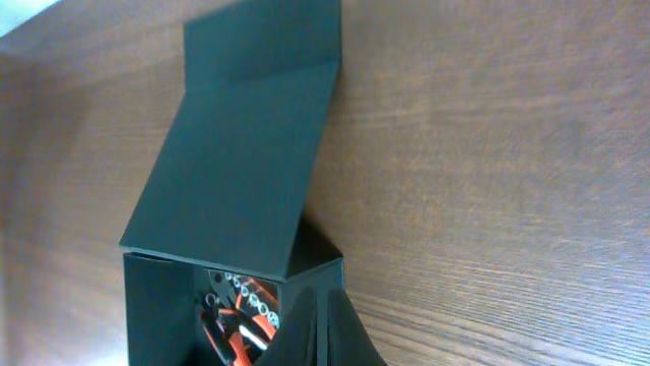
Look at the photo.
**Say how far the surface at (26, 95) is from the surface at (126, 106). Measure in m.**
0.354 m

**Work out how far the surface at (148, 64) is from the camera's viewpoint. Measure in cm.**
41.4 cm

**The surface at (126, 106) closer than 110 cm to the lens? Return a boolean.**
true

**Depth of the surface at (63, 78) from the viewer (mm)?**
541 mm

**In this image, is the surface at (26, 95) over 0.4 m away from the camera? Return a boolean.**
true

